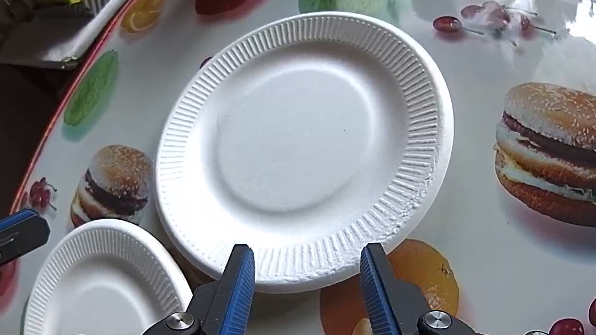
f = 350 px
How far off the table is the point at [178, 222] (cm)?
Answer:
1.8
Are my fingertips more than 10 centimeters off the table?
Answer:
No
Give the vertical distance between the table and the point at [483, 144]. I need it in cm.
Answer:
0.0
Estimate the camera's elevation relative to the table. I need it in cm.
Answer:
16.7
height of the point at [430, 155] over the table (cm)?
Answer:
1.9
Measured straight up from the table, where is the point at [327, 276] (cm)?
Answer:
1.9
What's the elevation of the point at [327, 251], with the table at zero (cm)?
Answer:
1.5
